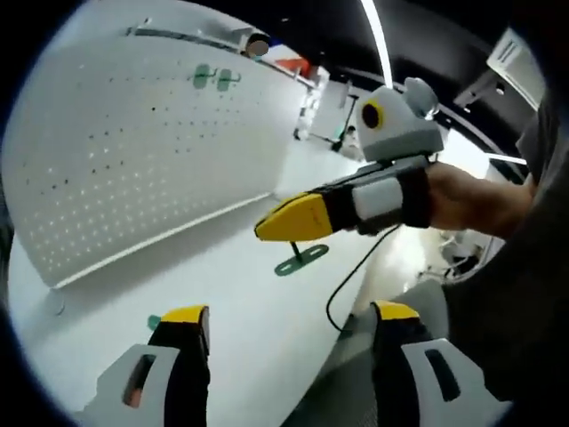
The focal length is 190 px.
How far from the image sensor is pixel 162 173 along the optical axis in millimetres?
273

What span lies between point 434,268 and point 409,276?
2.430ft

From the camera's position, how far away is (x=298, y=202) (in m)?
0.111

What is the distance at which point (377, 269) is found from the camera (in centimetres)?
173.6

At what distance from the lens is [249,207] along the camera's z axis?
0.533m

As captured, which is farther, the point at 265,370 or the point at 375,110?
the point at 265,370

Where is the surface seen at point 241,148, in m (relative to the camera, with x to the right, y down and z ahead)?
(-0.105, -0.160, 0.409)

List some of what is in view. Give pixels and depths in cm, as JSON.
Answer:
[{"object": "white table", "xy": [249, 310], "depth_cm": 27.7}, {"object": "green hook", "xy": [300, 260], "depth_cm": 13.6}, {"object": "white perforated mounting plate", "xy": [133, 151], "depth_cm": 20.5}]

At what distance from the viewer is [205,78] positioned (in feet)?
0.766

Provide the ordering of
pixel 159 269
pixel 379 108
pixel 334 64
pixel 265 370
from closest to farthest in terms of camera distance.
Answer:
pixel 379 108, pixel 265 370, pixel 159 269, pixel 334 64

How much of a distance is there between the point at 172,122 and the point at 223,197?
238 millimetres

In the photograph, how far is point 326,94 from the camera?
450.1 centimetres

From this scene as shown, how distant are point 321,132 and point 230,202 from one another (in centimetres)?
513.0

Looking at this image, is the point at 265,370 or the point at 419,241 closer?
the point at 265,370

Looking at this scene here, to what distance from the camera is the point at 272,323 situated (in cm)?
27.0

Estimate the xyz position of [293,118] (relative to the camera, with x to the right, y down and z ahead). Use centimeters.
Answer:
(2.1, -29.3, 50.8)

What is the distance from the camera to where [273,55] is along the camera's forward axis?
2716 mm

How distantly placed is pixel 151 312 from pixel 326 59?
5.081m
